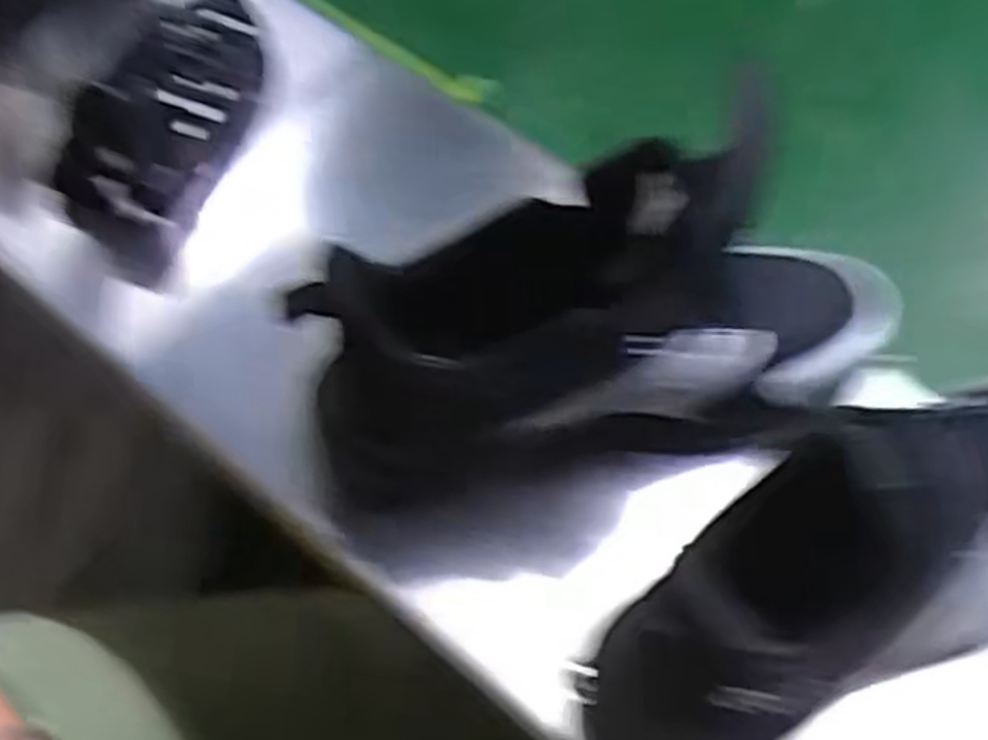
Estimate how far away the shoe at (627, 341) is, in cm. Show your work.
Edges: (335, 502), (892, 283)
True size across the view ≈ 24.4 cm
Size in the image = √((892 − 335)² + (502 − 283)²) = 599 px
Focal length ≈ 1060 px
Depth = focal length × true size / size in the image = 1060 × 24.4 / 599 = 43.2 cm
